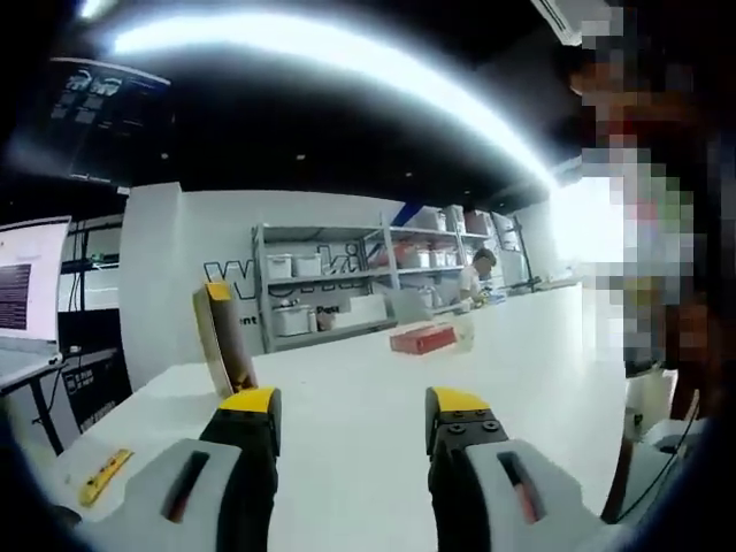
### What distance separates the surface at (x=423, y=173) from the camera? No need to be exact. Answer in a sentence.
It's roughly 320 cm from the lens.

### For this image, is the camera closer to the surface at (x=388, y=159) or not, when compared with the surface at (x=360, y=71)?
no

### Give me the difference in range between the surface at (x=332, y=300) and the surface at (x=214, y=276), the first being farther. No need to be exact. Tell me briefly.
Something like 58 cm.

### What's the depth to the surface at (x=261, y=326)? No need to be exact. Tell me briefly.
Looks like 241 cm.

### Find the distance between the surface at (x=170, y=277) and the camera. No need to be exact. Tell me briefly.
Looks like 198 cm.

